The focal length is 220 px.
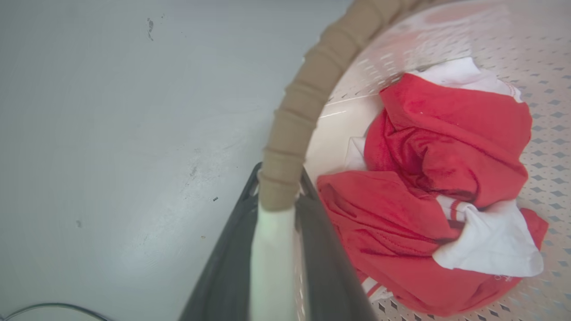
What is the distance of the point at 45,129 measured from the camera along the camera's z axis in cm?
23.4

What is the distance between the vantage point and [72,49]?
8.98 inches

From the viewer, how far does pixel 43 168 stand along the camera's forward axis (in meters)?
0.234

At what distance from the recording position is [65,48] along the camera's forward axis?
0.228 metres

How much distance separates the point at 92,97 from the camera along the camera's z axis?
9.10 inches

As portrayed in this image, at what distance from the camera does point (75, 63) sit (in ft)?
0.752
